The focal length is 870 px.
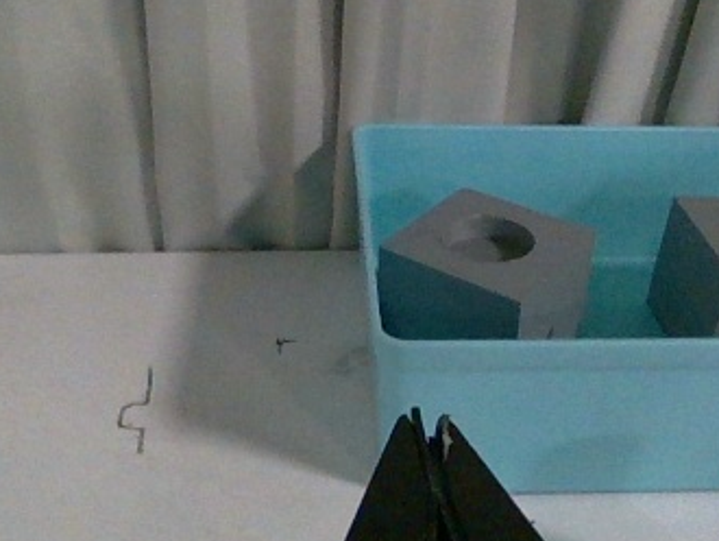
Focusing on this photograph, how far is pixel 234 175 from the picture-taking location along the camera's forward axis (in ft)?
1.952

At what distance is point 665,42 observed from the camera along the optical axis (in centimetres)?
57.5

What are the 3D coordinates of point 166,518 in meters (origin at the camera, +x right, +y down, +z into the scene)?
(-0.095, 0.121, 0.428)

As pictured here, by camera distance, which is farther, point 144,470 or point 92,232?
point 92,232

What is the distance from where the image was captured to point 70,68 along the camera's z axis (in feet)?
1.772

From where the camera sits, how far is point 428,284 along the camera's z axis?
46.9 centimetres

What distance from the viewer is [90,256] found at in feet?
2.045

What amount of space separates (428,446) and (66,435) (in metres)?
0.423

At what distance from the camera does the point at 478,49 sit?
54.9cm

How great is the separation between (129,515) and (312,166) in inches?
10.60

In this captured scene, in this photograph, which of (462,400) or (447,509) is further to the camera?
(462,400)

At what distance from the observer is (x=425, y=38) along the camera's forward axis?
1.770 ft

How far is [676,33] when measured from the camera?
1.885 feet

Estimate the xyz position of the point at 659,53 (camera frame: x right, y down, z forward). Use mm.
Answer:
(198, -144, 578)

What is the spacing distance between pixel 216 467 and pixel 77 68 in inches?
10.51

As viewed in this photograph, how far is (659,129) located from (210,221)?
313 millimetres

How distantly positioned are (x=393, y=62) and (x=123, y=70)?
0.173 metres

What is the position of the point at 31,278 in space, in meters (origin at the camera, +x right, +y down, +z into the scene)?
(-0.228, 0.005, 0.597)

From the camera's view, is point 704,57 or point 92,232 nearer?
point 704,57

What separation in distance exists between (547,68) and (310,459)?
11.82 inches

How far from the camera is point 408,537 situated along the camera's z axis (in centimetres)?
7.8

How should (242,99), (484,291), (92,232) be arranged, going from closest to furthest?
(484,291) → (242,99) → (92,232)

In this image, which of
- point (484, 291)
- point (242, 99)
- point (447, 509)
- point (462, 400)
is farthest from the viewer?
point (242, 99)
